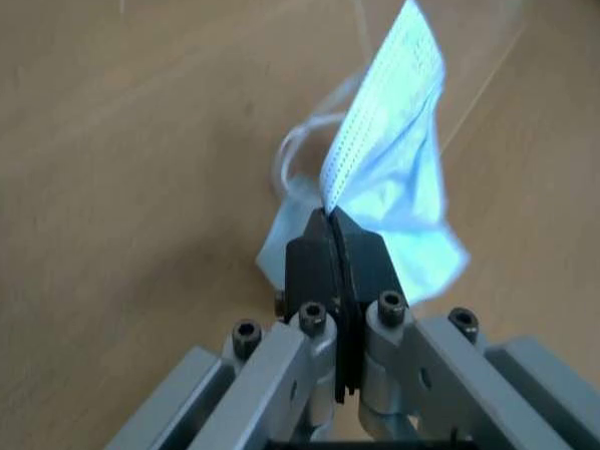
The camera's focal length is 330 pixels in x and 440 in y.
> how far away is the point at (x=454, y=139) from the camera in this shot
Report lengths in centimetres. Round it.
Close to 25 centimetres.
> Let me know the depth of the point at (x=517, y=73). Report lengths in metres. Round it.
Close to 0.31 metres.
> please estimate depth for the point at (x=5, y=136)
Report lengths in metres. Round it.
Close to 0.15 metres.
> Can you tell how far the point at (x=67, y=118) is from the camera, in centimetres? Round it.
About 16 centimetres from the camera.
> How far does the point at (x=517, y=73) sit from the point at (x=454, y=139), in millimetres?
Approximately 130 millimetres.
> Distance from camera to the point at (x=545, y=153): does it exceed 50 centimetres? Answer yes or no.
No
